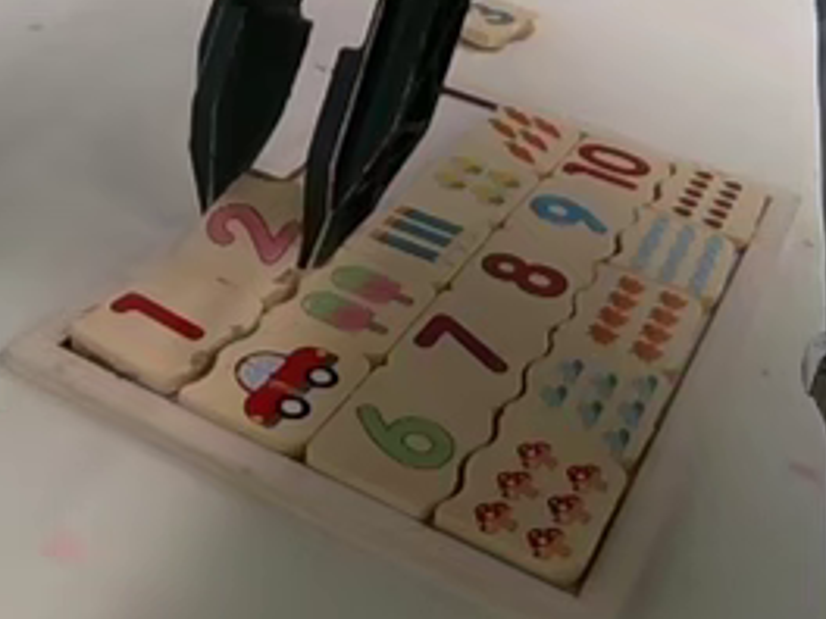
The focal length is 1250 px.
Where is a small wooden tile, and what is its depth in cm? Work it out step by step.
Pixel: (667, 248)
Edges: (628, 233), (731, 278)
Size in the image = sqrt((731 - 628)**2 + (278 - 233)**2) = 112 px
True size ~ 2.8 cm
Depth = focal length * true size / size in the image = 1250 * 2.8 / 112 = 31.2 cm
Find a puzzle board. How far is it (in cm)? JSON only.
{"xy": [480, 395], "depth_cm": 26.2}
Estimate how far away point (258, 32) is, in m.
0.301
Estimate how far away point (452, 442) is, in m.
0.249
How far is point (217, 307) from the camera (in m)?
0.275
